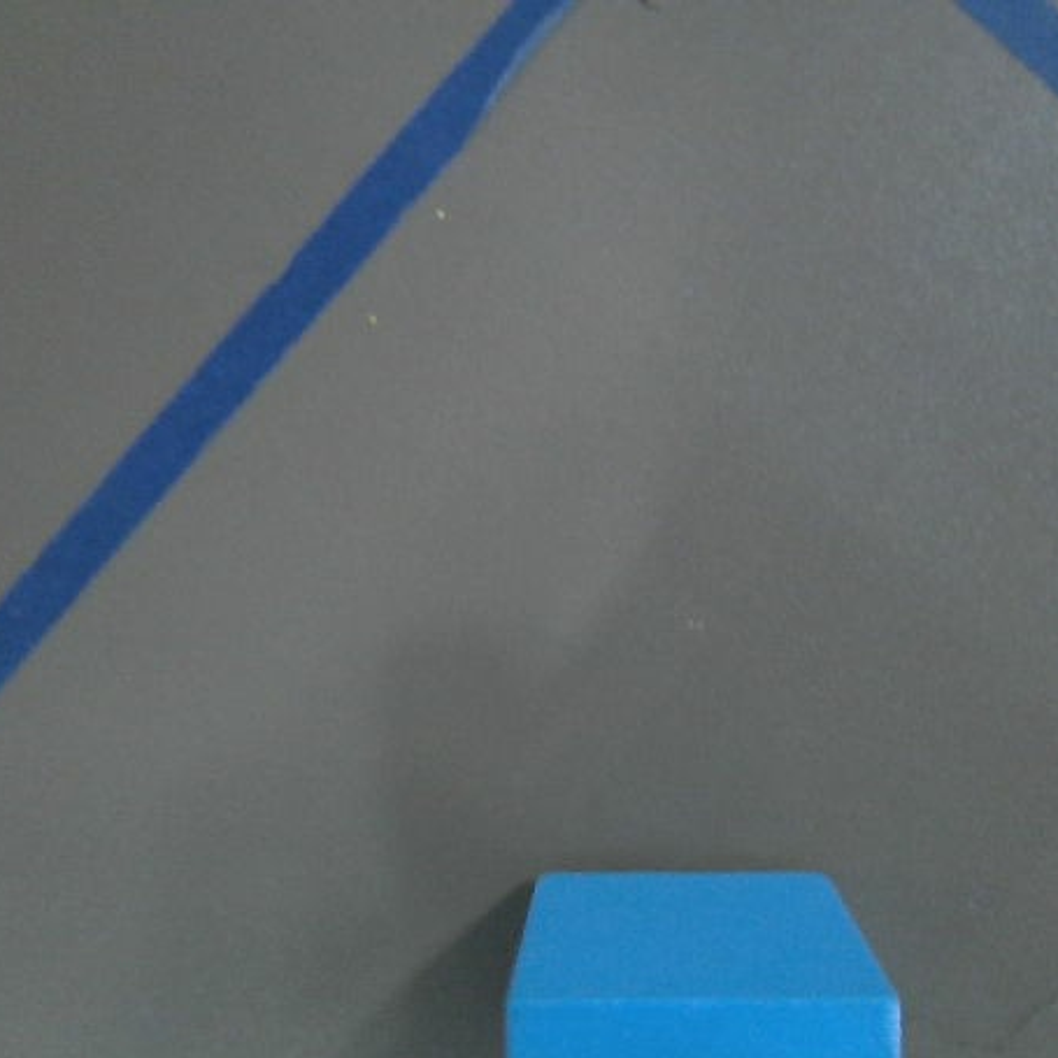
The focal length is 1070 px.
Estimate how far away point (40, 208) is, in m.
0.188
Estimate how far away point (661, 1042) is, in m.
0.126
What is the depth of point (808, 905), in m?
0.158
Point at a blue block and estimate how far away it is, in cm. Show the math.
Position in the image: (680, 994)
Edge pixels: (510, 994), (894, 994)
Apparent size = 894 − 510 = 384 px
Real size ≈ 4.6 cm
Depth = focal length × real size / apparent size = 1070 × 4.6 / 384 = 12.8 cm
